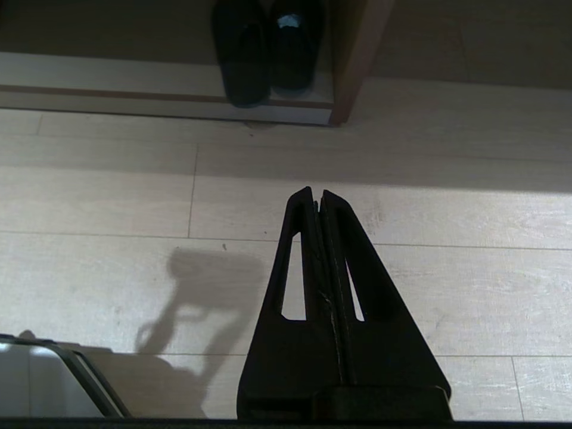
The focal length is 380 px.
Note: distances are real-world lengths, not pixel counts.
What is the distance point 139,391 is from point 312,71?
63.1 cm

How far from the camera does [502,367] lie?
0.662 m

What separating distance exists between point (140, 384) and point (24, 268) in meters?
0.282

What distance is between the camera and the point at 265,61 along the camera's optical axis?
732 mm

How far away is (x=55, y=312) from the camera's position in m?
0.627

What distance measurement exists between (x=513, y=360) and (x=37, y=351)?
28.32 inches

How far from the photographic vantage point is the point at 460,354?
2.175ft

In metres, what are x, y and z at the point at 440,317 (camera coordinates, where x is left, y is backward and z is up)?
(-0.275, -0.682, -0.184)

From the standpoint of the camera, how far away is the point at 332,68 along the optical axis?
753mm

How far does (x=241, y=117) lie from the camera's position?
770mm

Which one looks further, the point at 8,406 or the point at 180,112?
the point at 180,112

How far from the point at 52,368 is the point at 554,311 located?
2.629ft

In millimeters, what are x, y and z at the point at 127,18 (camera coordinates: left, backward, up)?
(314, -754, 387)

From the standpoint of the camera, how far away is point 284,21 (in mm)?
742

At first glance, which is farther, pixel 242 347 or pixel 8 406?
pixel 242 347

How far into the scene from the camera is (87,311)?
63.4cm

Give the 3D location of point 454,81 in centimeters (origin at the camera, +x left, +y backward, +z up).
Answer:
(-38.3, -87.0, 30.3)

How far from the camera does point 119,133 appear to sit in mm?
753

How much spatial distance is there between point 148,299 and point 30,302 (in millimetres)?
188

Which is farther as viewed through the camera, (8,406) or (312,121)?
(312,121)

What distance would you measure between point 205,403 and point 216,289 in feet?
0.589
